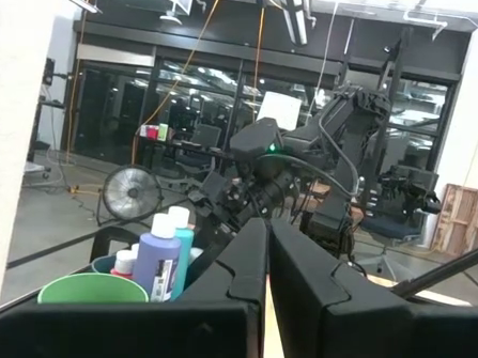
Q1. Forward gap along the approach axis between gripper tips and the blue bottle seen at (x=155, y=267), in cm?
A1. ~26.7 cm

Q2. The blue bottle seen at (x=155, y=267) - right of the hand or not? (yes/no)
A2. no

